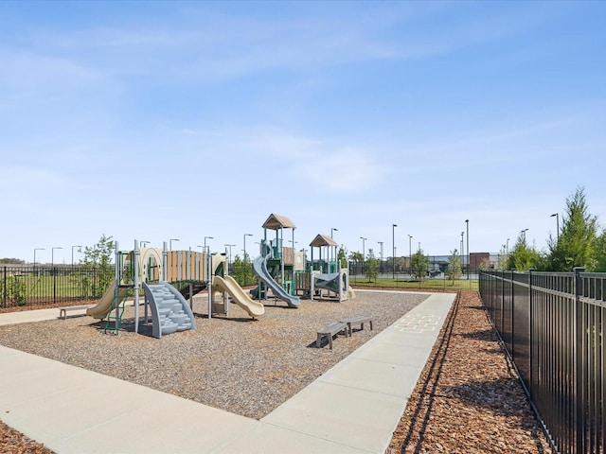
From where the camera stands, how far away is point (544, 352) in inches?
175

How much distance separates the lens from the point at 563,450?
3.55 meters

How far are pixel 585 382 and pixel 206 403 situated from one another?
448 centimetres

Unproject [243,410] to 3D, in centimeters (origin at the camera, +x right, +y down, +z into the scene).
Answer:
(-79, 247, 500)

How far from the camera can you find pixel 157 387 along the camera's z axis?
6031 mm

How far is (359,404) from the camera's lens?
522 centimetres

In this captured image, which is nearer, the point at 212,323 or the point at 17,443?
the point at 17,443

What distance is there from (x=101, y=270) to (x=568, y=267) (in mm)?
20183

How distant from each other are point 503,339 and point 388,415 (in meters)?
5.68

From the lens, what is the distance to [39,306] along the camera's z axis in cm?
1647

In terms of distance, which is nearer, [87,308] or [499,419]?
[499,419]

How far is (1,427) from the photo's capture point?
4.56m

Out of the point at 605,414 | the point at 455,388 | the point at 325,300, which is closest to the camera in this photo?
the point at 605,414

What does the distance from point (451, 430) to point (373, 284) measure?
3178cm

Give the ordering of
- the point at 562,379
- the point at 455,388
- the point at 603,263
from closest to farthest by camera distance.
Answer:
the point at 562,379
the point at 455,388
the point at 603,263

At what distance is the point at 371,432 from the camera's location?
14.3 feet

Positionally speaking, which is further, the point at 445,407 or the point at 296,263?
the point at 296,263

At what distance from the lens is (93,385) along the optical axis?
607cm

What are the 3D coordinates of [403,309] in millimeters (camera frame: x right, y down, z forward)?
(4343, 3568, 16062)

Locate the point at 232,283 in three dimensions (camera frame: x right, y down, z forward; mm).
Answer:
(-2627, 2098, 13891)

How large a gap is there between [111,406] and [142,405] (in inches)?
16.6

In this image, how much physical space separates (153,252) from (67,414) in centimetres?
748

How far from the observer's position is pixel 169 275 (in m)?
12.2
